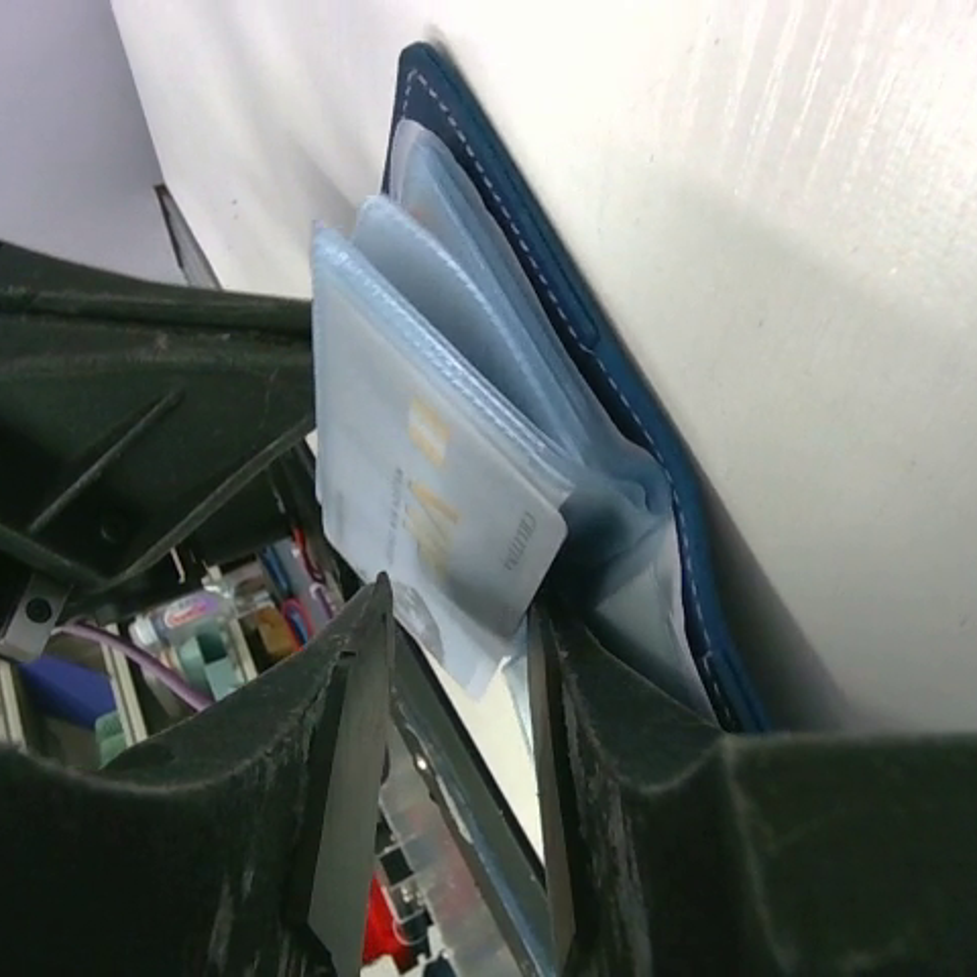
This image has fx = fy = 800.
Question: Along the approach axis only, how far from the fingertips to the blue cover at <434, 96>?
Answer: About 42 mm.

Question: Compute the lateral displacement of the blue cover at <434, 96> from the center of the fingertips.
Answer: Left 2 mm.

